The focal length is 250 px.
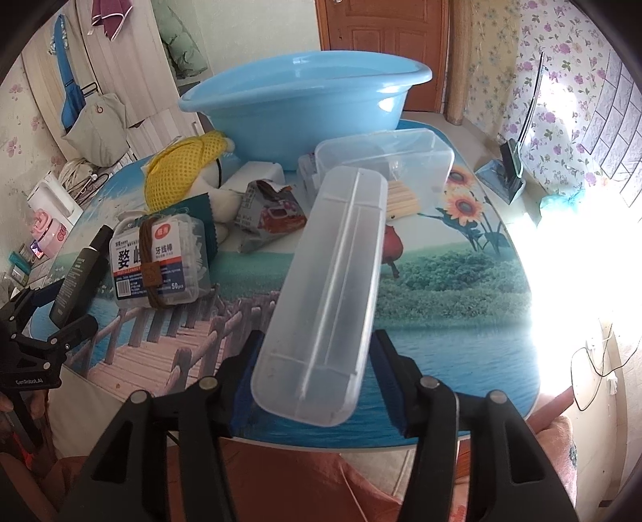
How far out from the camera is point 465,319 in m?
0.127

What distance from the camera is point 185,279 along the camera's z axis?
125mm

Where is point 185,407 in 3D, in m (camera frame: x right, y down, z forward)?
(-0.041, 0.043, 0.060)

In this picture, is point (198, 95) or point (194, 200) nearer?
point (194, 200)

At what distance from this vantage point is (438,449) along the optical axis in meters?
0.046

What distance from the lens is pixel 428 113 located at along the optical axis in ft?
4.754

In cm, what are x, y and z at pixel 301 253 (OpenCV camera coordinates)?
(-0.7, -0.7, 10.3)

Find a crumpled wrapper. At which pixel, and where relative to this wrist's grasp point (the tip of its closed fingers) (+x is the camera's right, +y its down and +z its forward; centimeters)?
(269, 212), offset (-3.1, -7.3, 1.9)

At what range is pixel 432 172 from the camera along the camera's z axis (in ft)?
0.458

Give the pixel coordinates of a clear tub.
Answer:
(384, 160)

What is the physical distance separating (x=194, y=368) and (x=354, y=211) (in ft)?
0.411

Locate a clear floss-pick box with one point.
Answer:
(159, 257)

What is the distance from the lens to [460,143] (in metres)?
1.196

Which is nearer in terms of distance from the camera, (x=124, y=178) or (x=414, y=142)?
(x=414, y=142)

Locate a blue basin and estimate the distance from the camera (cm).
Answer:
(304, 105), 13.8 cm

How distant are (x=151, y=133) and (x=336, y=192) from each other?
3.692 ft

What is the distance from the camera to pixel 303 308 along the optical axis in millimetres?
91

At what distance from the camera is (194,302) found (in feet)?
0.495

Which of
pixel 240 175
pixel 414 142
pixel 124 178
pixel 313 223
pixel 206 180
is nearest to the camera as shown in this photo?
pixel 313 223

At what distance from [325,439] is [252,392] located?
5.3 cm

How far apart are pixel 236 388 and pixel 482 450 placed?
82 millimetres

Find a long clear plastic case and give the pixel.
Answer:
(329, 289)
